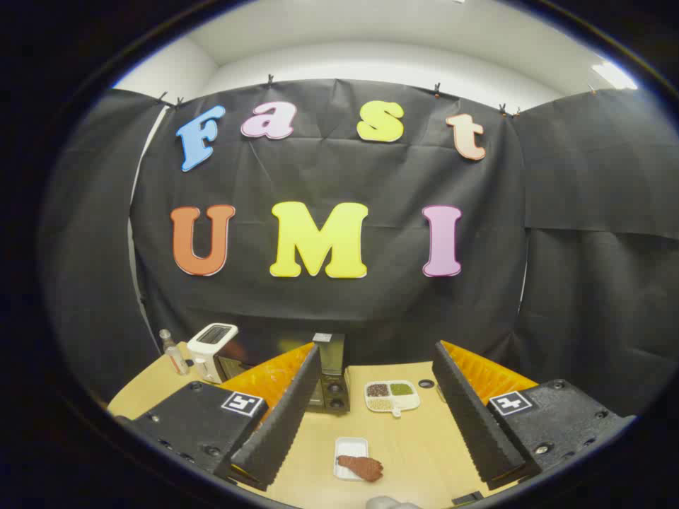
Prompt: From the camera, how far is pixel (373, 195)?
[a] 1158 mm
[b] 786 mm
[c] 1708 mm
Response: [b] 786 mm

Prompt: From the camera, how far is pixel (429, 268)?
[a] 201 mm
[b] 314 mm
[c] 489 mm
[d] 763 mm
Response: [d] 763 mm

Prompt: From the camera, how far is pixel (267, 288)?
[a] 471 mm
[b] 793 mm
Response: [b] 793 mm

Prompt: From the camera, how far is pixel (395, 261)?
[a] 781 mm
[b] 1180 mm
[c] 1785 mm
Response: [a] 781 mm

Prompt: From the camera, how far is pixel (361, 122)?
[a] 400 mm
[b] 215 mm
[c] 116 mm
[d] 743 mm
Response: [d] 743 mm

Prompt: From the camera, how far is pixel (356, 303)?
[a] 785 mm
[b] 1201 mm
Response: [a] 785 mm

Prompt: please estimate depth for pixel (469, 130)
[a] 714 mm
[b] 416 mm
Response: [a] 714 mm

